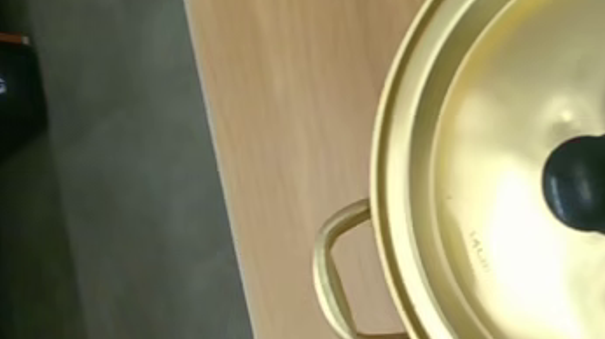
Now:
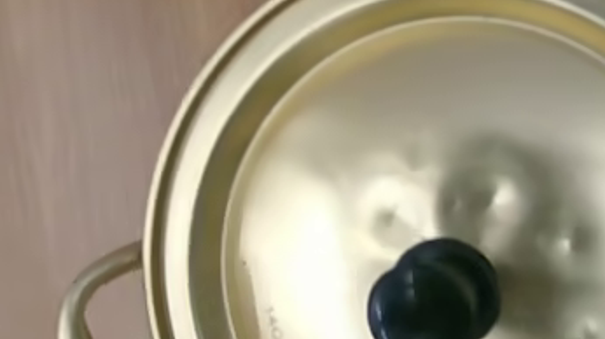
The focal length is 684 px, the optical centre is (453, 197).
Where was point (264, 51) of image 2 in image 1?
[451, 13]
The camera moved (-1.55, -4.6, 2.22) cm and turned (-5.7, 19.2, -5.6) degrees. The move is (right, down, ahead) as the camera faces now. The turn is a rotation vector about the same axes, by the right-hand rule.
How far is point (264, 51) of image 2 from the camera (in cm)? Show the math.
Same point in image 1: (451, 13)
Lens distortion: small
Without the rotation = (451, 13) rotated by (5.7, -19.2, 5.6) degrees = (232, -87)
Parallax in y = -87 − 51 = -138 px
Pixels from centre = -87 − 197 = -284 px
Depth = (focal length × move down − pixels from centre × move ahead) ÷ parallax = (684 × (-4.6) − (-284) × 2.22) ÷ (-138) = (-3146.4 − (-630.48)) ÷ (-138) = -2515.92 ÷ (-138) = 18.2 cm
